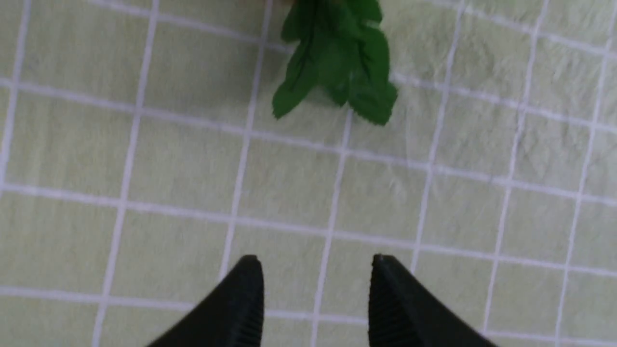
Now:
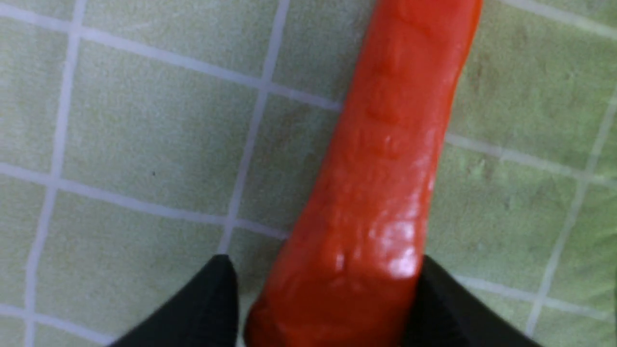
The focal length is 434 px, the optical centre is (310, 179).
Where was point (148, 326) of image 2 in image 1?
on the gripper
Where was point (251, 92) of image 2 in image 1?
out of view
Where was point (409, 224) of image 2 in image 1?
out of view
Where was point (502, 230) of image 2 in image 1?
out of view
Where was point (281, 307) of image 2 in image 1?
out of view
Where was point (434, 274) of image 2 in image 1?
on the gripper
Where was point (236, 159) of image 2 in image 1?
out of view
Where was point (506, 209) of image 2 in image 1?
out of view
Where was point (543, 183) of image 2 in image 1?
out of view
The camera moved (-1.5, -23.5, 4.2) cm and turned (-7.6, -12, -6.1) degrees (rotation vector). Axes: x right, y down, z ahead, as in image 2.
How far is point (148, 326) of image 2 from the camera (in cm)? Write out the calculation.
Match in image 1: it moves with the camera, so can't triangulate
Estimated depth ≈ 8.0 cm
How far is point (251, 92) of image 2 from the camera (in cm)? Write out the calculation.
Match in image 1: out of view, so can't triangulate
Estimated depth ≈ 11.8 cm
